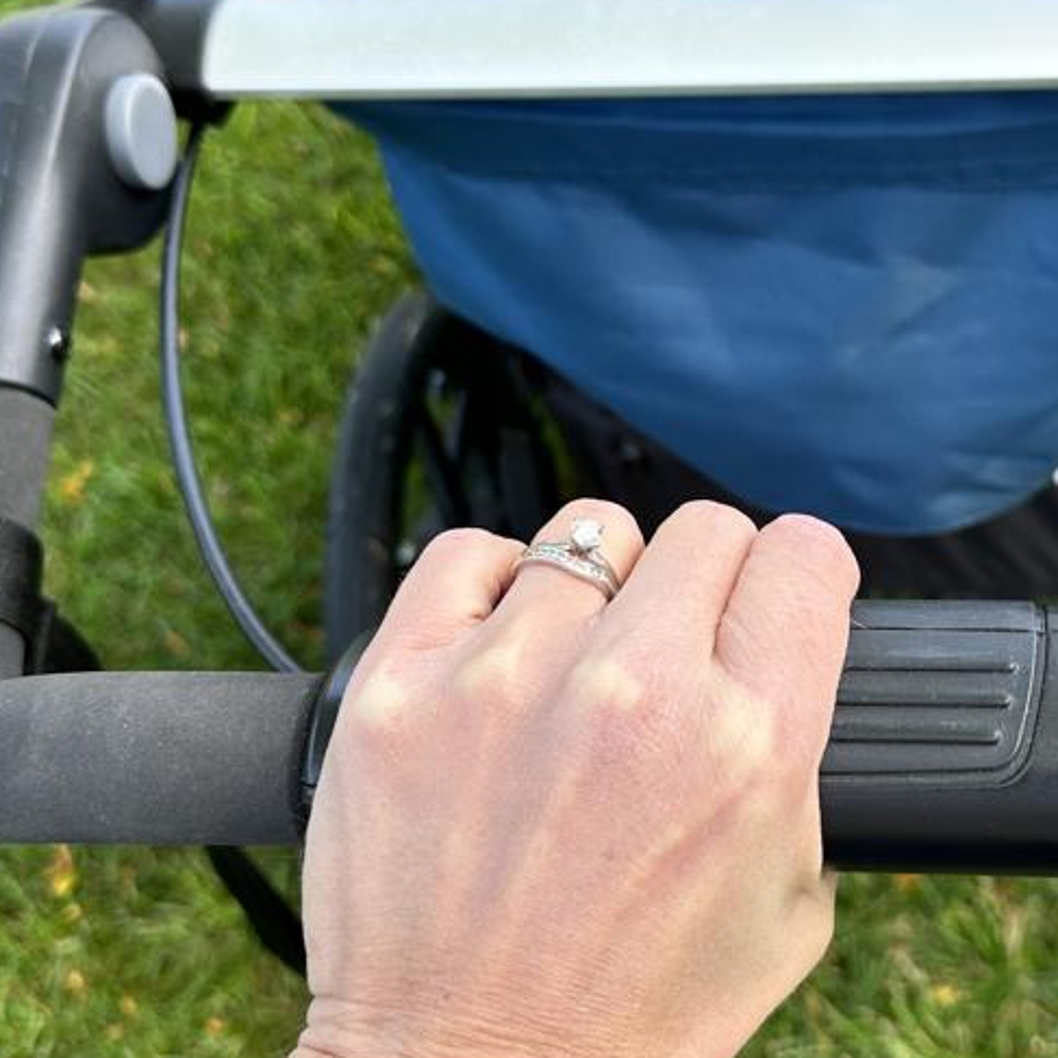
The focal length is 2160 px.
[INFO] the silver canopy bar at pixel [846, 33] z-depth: 641mm
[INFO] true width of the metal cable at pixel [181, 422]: 6mm
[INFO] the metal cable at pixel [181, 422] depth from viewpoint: 667mm
